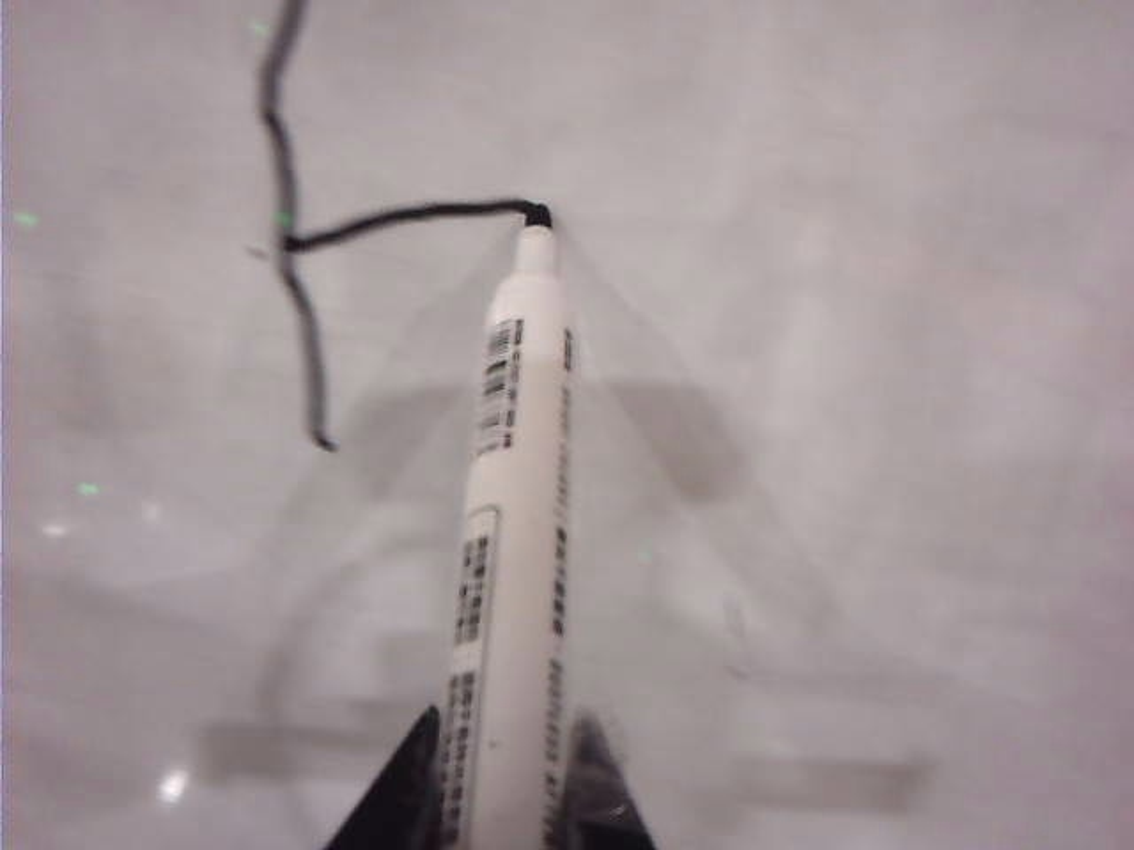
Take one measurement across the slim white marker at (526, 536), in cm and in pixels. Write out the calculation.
Physical size ≈ 1.4 cm
Edge pixels: (463, 535), (566, 538)
Size in pixels = √((566 − 463)² + (538 − 535)²) = 103 px
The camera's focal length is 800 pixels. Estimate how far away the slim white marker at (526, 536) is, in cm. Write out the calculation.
Distance = focal length × physical size ÷ size in pixels = 800 × 1.4 ÷ 103 = 10.9 cm
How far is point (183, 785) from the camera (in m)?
0.220
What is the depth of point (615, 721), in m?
0.199
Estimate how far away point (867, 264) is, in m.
0.146
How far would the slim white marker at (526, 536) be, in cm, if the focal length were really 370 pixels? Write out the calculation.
Distance = focal length × physical size ÷ size in pixels = 370 × 1.4 ÷ 103 = 5.0 cm
